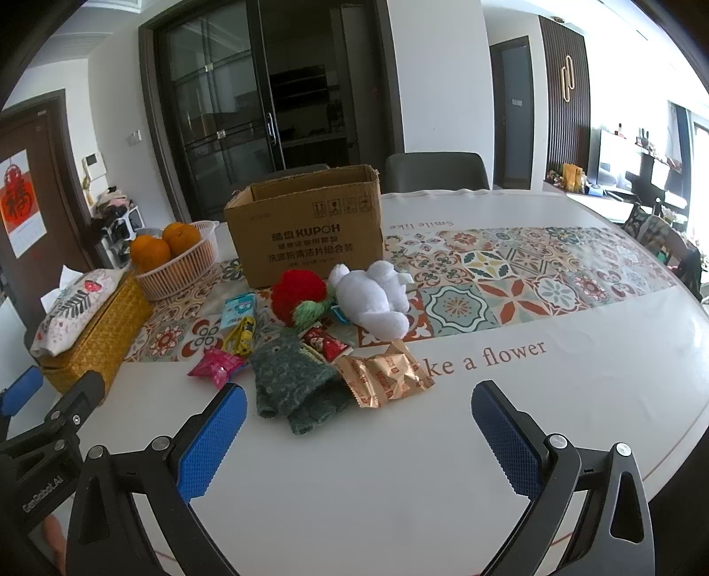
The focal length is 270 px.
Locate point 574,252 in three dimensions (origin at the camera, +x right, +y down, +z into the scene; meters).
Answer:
(0.456, -0.111, 0.437)

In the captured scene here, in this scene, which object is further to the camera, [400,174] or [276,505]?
[400,174]

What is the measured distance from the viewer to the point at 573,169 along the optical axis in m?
1.75

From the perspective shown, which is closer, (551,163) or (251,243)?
(251,243)

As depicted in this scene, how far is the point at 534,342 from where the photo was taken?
11.44 inches

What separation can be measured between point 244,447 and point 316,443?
77 millimetres

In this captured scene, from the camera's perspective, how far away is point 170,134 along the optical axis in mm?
1223

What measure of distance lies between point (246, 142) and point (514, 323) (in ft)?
5.71

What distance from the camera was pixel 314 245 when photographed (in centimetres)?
40.0

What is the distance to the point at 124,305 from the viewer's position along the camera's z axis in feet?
1.19

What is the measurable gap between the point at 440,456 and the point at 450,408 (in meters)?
0.05

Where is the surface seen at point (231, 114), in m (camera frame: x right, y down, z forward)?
(-0.782, -1.179, 1.248)

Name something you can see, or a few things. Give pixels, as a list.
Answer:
- windows (691, 146)

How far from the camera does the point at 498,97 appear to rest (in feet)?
7.78

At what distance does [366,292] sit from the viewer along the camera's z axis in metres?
0.32

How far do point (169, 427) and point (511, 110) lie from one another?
366.7 centimetres

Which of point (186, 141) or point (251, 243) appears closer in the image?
point (251, 243)

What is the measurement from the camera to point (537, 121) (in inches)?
75.12
